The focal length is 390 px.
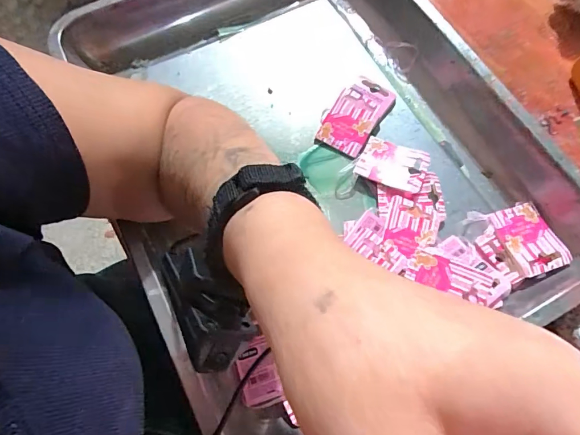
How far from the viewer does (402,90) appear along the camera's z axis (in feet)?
1.321

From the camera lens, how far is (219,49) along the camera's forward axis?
426mm

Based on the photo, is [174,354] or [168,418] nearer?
[174,354]

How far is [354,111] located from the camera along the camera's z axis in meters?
0.378

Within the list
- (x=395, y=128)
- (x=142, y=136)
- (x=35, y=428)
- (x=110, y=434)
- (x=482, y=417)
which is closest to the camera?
(x=482, y=417)

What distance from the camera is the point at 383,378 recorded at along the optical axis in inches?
3.70

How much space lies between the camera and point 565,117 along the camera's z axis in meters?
0.396

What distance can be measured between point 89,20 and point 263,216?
353 millimetres

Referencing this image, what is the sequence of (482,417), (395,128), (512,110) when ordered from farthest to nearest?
(395,128)
(512,110)
(482,417)

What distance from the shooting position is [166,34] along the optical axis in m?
0.416

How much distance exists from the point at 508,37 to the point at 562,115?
0.108 metres

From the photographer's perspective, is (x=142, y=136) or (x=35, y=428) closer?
(x=35, y=428)

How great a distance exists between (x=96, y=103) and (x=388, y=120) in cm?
26.2

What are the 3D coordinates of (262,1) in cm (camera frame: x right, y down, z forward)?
(-3.1, -24.0, 43.5)

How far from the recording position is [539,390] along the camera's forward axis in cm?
8.3

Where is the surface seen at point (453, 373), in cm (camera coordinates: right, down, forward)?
(3.7, 3.6, 9.0)

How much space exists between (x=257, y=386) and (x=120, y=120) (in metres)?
0.209

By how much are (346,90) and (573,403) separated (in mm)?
350

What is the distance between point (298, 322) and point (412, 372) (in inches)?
1.38

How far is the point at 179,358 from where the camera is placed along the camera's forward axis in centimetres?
26.4

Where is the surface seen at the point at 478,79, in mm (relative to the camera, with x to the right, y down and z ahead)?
(172, -125, 357)

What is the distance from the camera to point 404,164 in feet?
1.174

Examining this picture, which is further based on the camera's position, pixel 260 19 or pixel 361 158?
pixel 260 19
